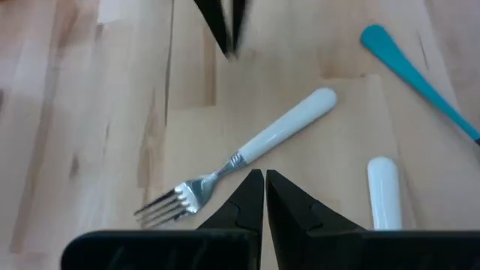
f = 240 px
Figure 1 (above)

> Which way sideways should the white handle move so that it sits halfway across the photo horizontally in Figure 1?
left
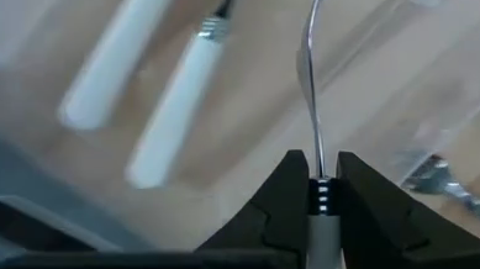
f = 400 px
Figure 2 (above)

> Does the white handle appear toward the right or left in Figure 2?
left
